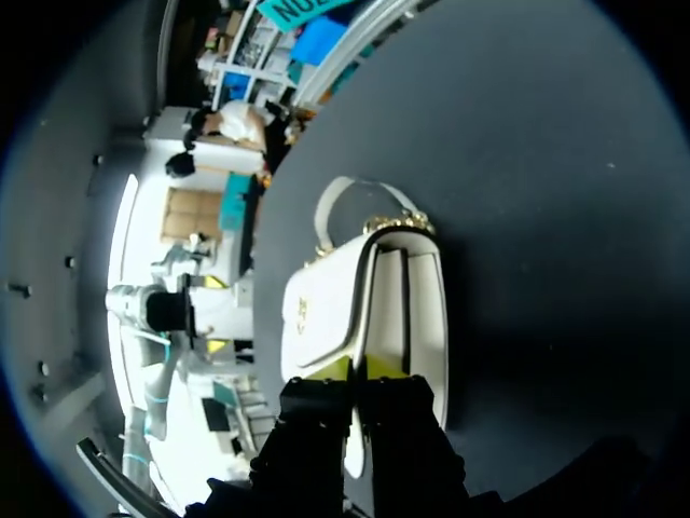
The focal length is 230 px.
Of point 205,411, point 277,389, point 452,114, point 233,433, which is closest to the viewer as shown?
point 452,114

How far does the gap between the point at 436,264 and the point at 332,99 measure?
40.6cm

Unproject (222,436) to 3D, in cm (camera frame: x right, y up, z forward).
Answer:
(-186.2, -234.0, 212.5)

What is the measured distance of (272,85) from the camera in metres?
2.043

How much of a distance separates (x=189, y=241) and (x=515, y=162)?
332.0 centimetres

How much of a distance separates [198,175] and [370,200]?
3364 millimetres

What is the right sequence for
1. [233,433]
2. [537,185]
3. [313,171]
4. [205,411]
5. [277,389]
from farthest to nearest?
1. [233,433]
2. [205,411]
3. [277,389]
4. [313,171]
5. [537,185]

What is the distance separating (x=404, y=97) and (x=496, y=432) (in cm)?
30.6

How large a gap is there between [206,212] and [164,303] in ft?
10.031

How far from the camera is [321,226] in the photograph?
0.304 metres

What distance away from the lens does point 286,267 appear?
44.2 centimetres

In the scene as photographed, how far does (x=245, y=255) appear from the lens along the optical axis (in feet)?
4.265

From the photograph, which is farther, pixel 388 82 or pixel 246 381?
pixel 246 381

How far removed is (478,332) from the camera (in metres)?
0.125

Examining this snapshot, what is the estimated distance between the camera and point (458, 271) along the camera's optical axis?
0.141 m

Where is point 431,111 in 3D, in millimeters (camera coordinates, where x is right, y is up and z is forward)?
(68, 142, 164)

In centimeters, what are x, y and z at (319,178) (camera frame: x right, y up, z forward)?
(-6.0, 14.6, 35.0)

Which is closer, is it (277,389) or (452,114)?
(452,114)

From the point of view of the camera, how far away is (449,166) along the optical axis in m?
0.152

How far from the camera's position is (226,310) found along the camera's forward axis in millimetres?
2537

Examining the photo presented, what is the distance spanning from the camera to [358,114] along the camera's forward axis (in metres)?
0.269

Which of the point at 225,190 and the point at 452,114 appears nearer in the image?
the point at 452,114

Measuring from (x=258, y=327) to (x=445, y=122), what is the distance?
69.2 centimetres
